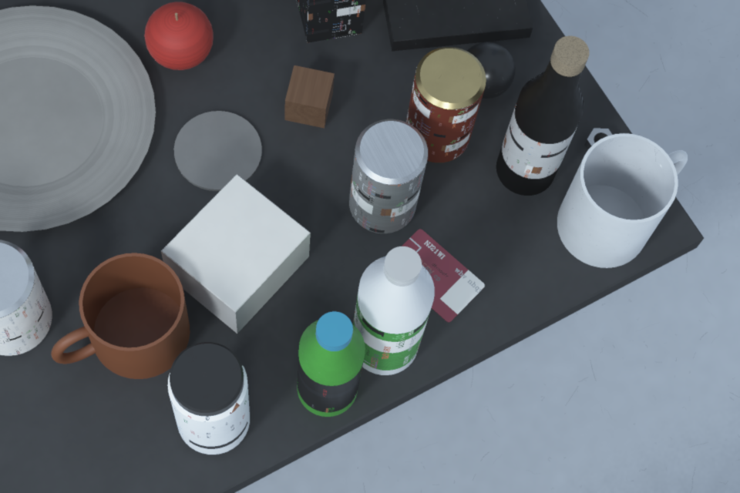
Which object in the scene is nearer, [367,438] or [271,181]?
[271,181]

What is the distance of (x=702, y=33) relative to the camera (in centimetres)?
217.6

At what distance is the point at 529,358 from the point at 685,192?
0.37m

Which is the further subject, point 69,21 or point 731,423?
point 731,423

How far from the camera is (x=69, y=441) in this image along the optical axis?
1.23 meters

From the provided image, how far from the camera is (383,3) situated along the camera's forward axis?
4.682 feet

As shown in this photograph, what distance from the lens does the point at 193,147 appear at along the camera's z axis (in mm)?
1348

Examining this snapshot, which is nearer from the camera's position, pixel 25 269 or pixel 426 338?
pixel 25 269

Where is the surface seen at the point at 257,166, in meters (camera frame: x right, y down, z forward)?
(-0.111, -0.079, 1.345)

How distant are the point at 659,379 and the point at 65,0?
39.85 inches

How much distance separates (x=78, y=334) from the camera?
1.20 meters

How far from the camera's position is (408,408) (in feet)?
6.27

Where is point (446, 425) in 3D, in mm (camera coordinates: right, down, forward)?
(107, 251, 1906)

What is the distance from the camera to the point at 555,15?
85.51 inches

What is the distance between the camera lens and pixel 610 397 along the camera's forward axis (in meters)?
1.94

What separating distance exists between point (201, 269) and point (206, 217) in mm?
52

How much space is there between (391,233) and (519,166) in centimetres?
14.0
